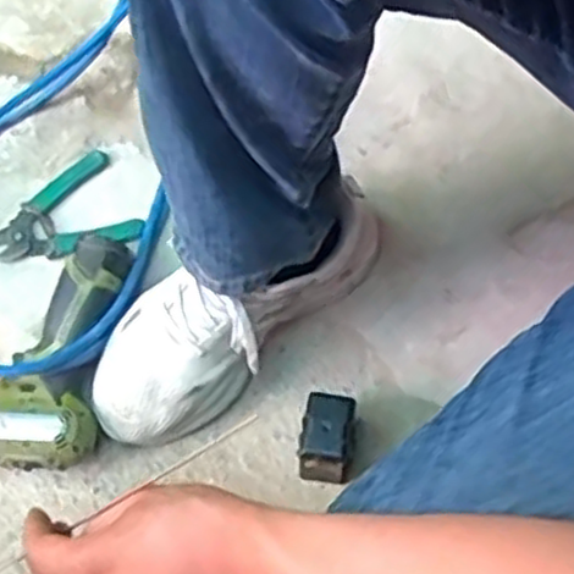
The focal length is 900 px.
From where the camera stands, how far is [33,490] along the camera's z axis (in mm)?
719

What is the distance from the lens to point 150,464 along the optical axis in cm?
73.6

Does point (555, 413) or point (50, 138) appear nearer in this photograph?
point (555, 413)

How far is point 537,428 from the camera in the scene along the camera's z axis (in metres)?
0.454

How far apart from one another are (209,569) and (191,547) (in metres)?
0.014

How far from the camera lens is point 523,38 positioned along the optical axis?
0.454m

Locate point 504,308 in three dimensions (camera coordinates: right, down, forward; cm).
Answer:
(18.8, 1.8, 77.9)

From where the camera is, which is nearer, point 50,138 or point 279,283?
point 279,283

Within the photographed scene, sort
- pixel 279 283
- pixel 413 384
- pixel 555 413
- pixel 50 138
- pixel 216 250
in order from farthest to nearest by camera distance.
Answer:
pixel 50 138 > pixel 413 384 > pixel 279 283 > pixel 216 250 > pixel 555 413

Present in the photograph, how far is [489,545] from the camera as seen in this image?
0.381 metres

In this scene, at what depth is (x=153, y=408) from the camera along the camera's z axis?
27.49 inches

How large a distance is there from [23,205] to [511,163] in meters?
0.443

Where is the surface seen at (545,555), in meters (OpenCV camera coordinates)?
(0.105, 0.109, 0.368)

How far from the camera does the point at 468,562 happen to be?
0.377 m

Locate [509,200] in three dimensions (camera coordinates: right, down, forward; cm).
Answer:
(20.3, -7.8, 82.0)

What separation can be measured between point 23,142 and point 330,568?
21.55 inches

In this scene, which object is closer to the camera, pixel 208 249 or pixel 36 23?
pixel 208 249

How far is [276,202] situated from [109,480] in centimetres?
28.0

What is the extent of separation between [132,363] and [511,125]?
1.355 ft

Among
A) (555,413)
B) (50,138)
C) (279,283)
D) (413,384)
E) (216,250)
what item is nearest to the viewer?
(555,413)

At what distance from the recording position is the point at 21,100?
794 millimetres

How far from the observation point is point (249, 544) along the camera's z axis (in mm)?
445

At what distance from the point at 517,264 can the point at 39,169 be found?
0.437 meters
